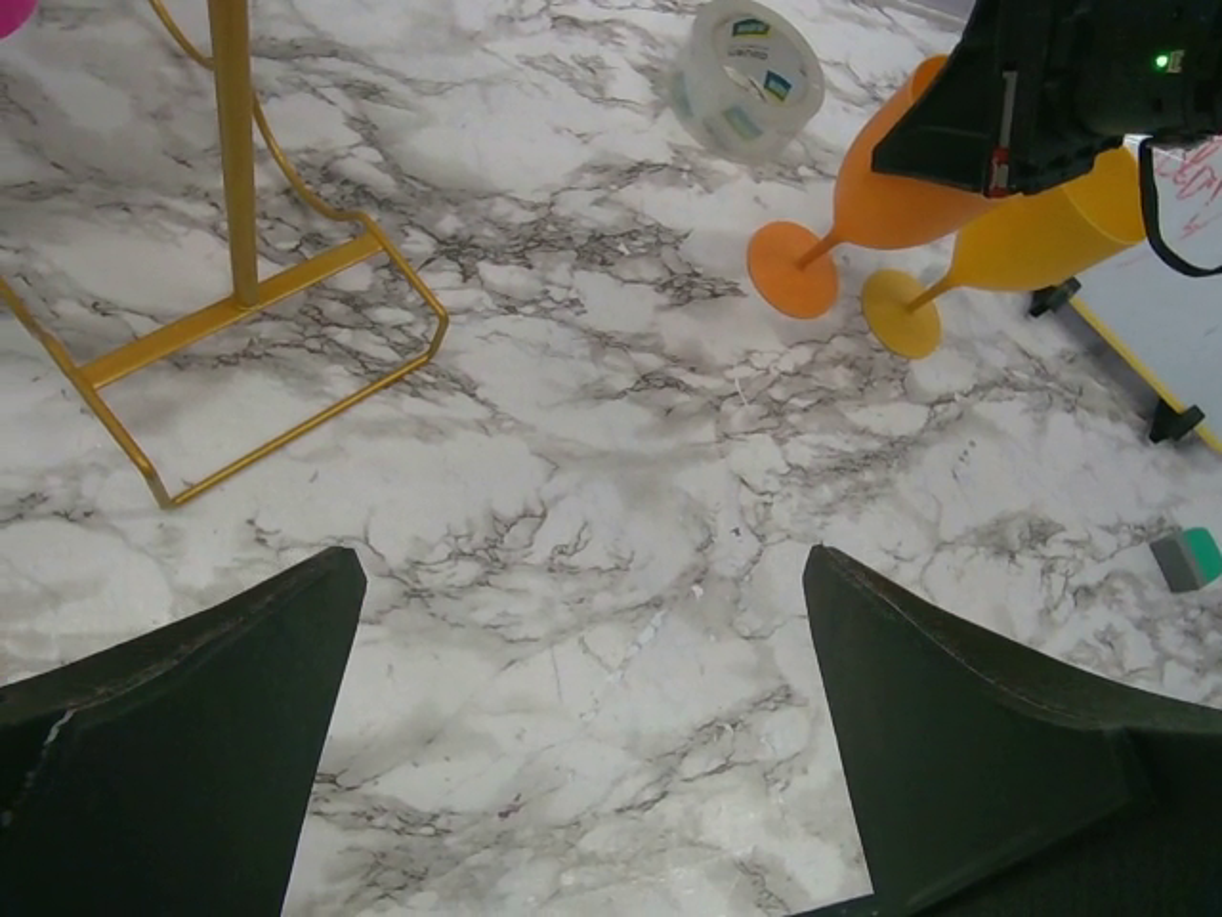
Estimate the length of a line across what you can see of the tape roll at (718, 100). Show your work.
True size ≈ 10.5 cm
Opposite edges: (680, 56), (817, 109)
Apparent size = sqrt((817 - 680)^2 + (109 - 56)^2) = 147 px
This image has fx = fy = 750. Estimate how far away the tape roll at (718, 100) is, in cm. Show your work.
Distance = focal length * true size / apparent size = 750 * 10.5 / 147 = 53.6 cm
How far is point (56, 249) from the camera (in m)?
0.358
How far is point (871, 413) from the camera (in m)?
0.528
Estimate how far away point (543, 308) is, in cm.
45.1
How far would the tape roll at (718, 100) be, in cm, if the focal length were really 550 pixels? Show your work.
Distance = focal length * true size / apparent size = 550 * 10.5 / 147 = 39.3 cm
